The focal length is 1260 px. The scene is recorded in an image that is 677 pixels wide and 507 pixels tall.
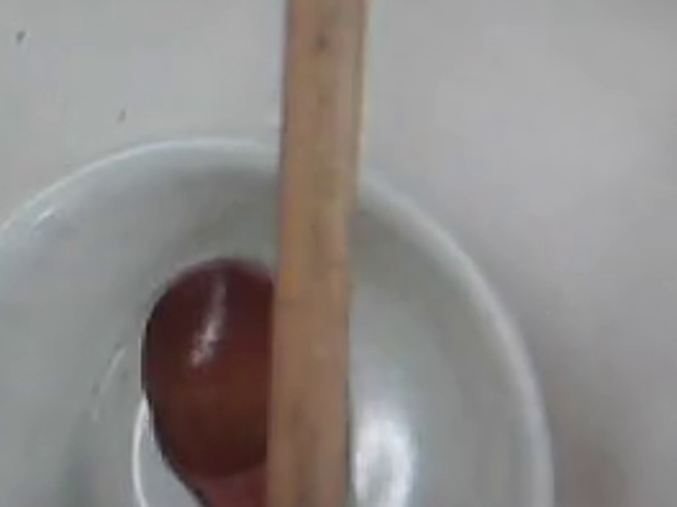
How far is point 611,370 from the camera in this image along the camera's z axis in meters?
0.270

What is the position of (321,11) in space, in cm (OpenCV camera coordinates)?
(-0.1, -2.0, 10.4)

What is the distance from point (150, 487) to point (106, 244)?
0.061 meters

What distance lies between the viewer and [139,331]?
290 millimetres

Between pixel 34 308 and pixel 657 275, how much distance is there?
132 millimetres

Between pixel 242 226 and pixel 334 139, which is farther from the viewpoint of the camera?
pixel 242 226

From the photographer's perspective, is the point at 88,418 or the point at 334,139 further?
the point at 88,418

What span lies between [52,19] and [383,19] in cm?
8.5

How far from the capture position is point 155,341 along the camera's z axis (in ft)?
0.901

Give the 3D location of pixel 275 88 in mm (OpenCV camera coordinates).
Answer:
(-15, -39, 297)

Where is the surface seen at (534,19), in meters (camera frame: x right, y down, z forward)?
(0.043, -0.051, 0.284)

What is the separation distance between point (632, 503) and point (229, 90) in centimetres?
13.0

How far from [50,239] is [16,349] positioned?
0.090 feet

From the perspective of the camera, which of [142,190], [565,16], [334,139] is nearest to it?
[334,139]

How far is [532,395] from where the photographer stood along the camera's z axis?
0.728 feet

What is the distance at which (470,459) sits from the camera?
0.260 metres

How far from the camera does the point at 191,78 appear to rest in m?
0.304

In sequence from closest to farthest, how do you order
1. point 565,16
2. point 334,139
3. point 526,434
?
point 334,139, point 526,434, point 565,16

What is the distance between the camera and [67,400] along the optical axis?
0.282 m

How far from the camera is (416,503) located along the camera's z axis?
0.268 meters

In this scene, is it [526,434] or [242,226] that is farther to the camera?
[242,226]

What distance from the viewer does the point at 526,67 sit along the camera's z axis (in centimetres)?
28.3
